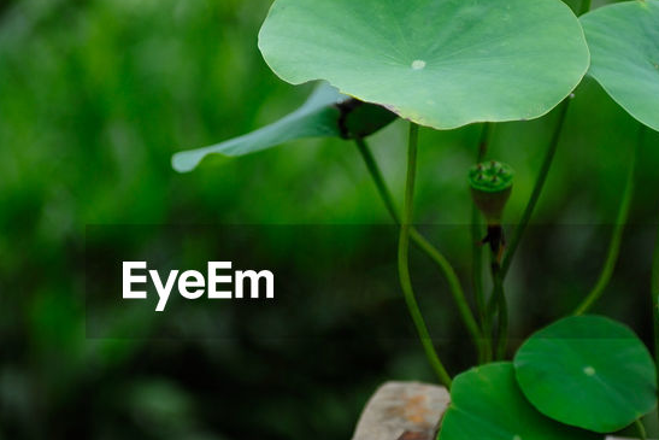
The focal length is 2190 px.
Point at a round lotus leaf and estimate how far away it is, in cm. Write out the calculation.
Pixel: (428, 40)
Opposite edges: (265, 21), (588, 62)
Size in the image = √((588 − 265)² + (62 − 21)²) = 326 px
Physical size ≈ 14.9 cm
Distance = focal length × physical size / size in the image = 2190 × 14.9 / 326 = 100.1 cm
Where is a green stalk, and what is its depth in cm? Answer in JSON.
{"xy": [552, 141], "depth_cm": 104.2}
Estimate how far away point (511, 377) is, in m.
1.045
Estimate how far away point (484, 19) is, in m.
1.011
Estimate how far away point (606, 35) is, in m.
1.022
